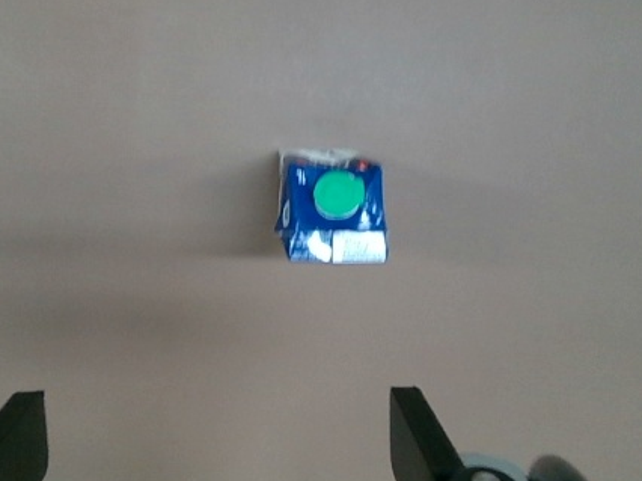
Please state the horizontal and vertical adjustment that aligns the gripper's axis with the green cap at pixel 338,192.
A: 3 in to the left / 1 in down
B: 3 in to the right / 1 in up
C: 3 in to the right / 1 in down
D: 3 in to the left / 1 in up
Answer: B
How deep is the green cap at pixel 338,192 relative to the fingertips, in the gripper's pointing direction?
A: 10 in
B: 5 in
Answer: A
